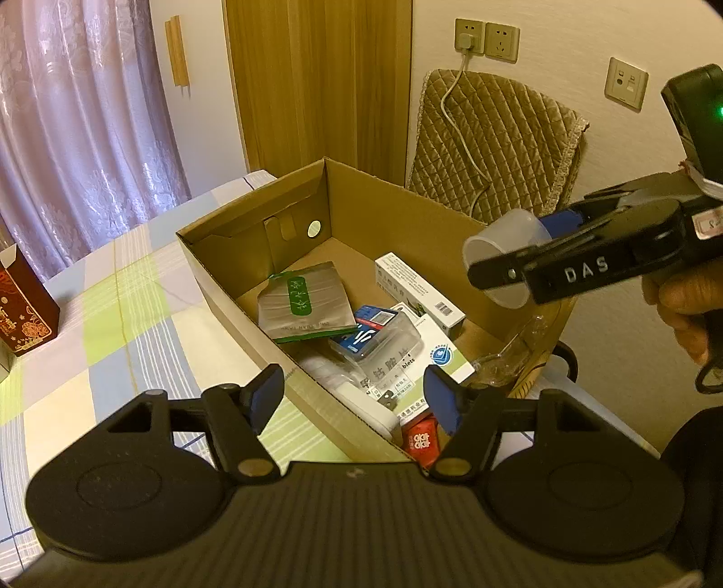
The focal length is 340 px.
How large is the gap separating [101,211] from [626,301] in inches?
72.70

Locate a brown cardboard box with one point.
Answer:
[226, 276]

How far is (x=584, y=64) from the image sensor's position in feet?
1.443

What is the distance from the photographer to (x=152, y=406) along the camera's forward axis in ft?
0.260

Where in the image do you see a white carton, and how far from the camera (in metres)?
(418,290), 0.365 metres

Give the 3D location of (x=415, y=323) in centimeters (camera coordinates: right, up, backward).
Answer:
(5.3, -3.0, -29.4)

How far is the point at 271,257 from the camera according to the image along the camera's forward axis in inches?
16.72

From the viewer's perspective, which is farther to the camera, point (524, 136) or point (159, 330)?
point (524, 136)

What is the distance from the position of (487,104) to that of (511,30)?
0.198 metres

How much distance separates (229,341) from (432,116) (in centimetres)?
70.1

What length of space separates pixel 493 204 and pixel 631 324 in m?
0.466

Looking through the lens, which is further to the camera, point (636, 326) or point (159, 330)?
point (636, 326)

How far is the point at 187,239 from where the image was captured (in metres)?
0.319

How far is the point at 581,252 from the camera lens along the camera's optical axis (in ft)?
0.383

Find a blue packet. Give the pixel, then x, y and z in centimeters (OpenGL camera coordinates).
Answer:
(373,333), at (1.4, -3.4, -26.4)

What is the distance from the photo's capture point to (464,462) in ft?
0.201

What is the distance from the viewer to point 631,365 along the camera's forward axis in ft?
2.134

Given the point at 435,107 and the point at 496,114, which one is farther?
the point at 435,107

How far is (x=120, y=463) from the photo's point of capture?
0.167 ft

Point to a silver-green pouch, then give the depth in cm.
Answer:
(305, 303), 30.5 cm

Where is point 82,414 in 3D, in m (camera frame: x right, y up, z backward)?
(-0.330, -0.151, -0.288)

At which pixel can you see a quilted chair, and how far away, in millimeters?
(493, 145), 665 millimeters

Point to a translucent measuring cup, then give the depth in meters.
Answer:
(518,230), 0.207 meters
